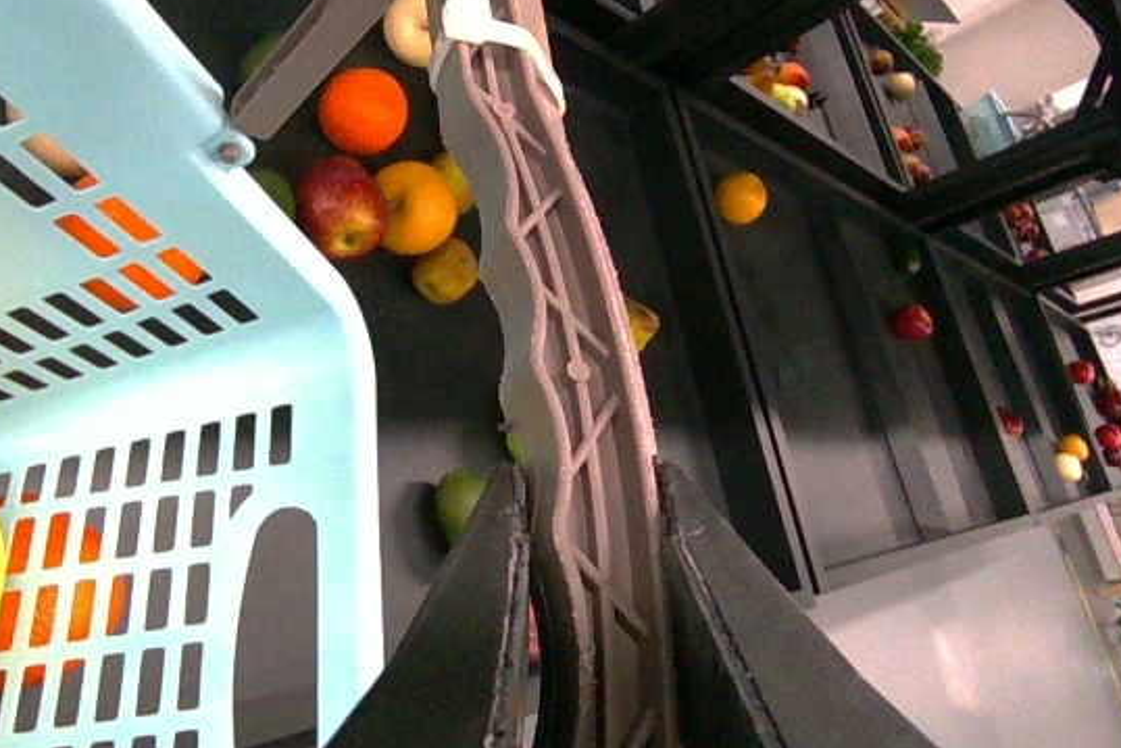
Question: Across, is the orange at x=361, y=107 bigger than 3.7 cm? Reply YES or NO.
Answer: YES

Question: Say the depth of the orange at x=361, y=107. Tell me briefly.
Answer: Somewhere near 71.6 cm.

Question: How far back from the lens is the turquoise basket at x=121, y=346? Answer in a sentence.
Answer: I'd say 30.0 cm.

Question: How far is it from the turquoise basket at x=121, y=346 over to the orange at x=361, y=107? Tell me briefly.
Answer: 45.6 cm or so.

